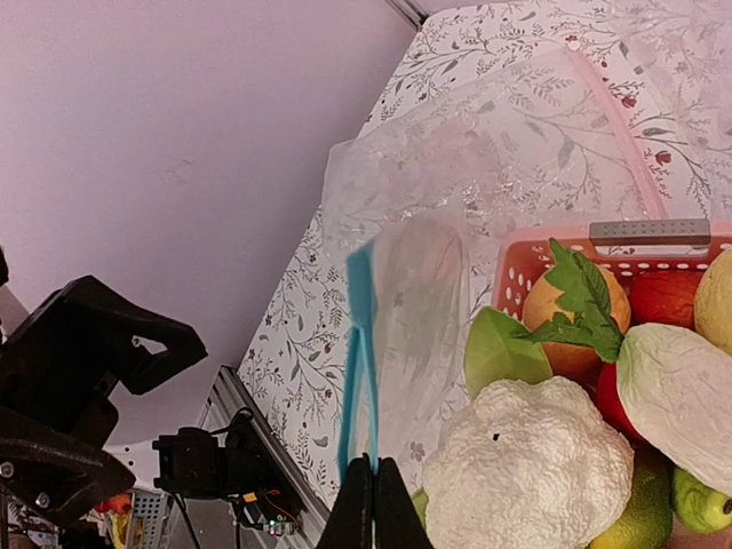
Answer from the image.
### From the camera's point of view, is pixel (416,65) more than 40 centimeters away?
yes

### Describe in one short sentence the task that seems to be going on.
The robot seems to be handling a slim blue item over a clear plastic bag, perhaps to put it inside.

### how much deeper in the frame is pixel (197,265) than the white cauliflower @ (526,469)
40.9 centimeters.

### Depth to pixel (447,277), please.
Roughly 37.1 centimeters.

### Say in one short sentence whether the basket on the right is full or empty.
The basket is full.

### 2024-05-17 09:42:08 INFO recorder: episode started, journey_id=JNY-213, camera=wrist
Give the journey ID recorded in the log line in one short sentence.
The journey ID is JNY-213.

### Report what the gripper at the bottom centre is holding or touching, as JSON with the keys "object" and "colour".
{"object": "slender two-pronged item", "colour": "light blue"}

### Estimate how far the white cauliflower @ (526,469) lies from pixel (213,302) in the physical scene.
Around 54.8 centimeters.

